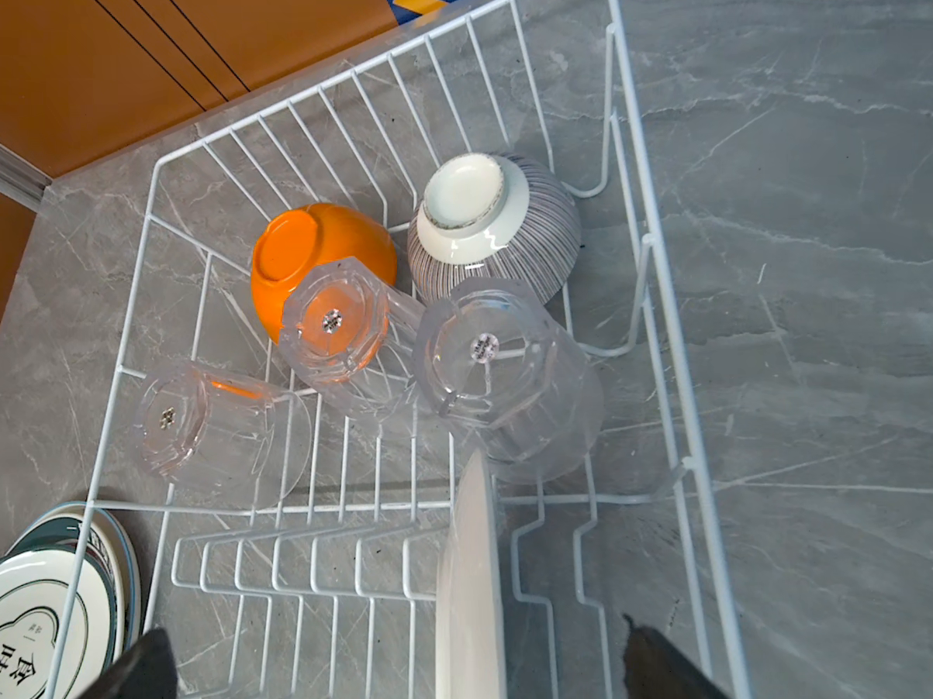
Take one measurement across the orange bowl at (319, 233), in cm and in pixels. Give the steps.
Real size ~ 10.2 cm
Edge pixels: (251, 290), (383, 227)
Apparent size = sqrt((383 - 251)**2 + (290 - 227)**2) = 146 px
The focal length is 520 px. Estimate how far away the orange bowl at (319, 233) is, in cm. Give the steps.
Depth = focal length * real size / apparent size = 520 * 10.2 / 146 = 36.3 cm
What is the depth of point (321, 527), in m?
0.357
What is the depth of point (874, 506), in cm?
23.9
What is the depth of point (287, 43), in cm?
57.3
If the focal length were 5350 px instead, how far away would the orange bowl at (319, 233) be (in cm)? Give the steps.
Depth = focal length * real size / apparent size = 5350 * 10.2 / 146 = 373.8 cm
